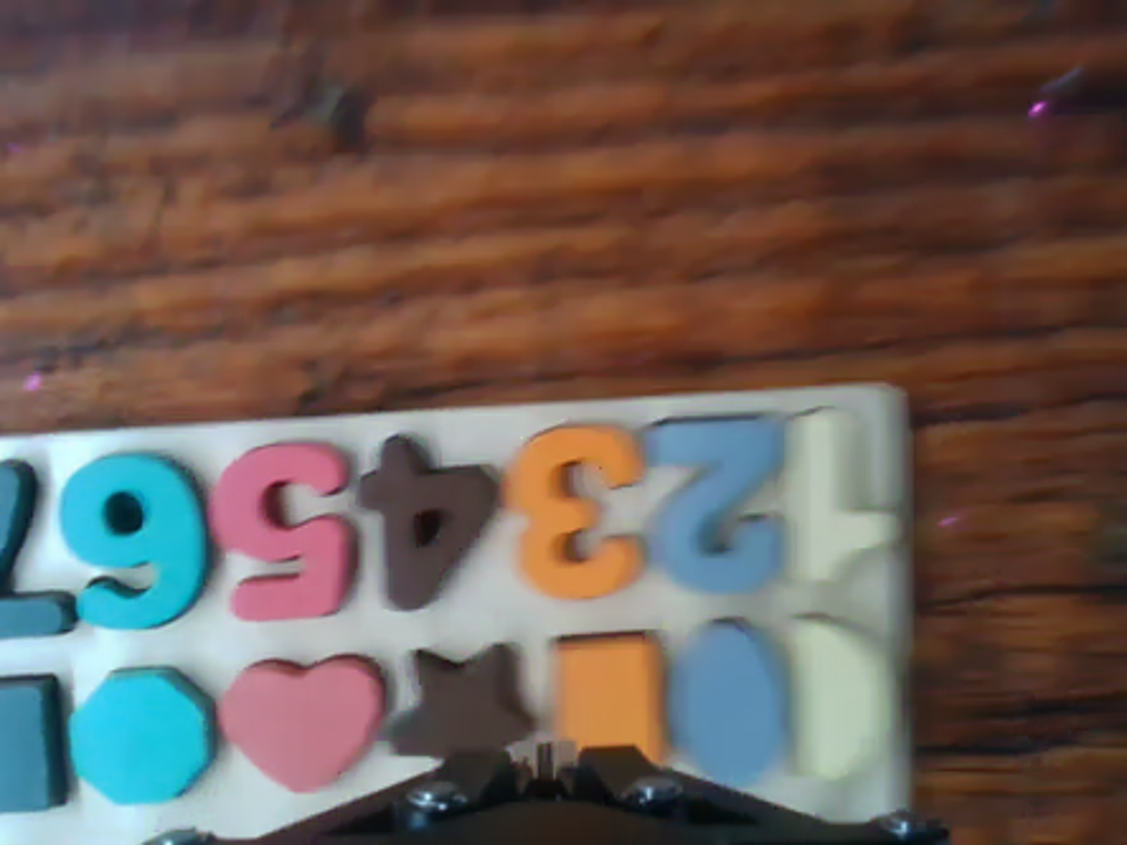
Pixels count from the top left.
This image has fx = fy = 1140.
Where along the depth axis is the star at pixel (x=468, y=719), counting from the camera?
Answer:
37.5 centimetres
the pink heart at pixel (x=298, y=714) broader than 7 centimetres
Answer:
No
what is distance of the pink heart at pixel (x=298, y=714) to the camera
Answer:
37.4 centimetres
